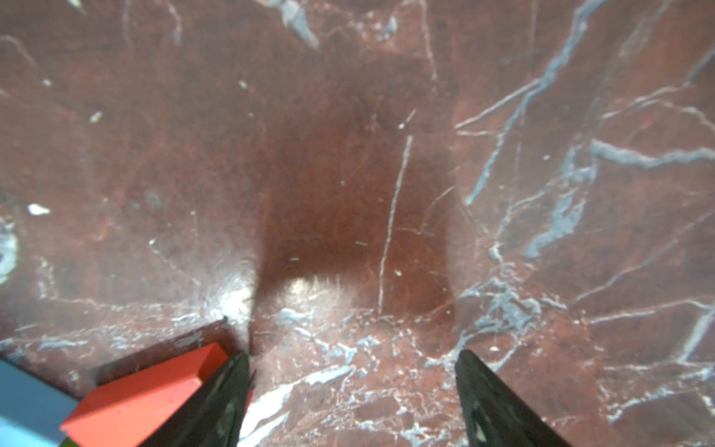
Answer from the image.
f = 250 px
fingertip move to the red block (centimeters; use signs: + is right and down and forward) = (-8.5, 1.3, -1.0)
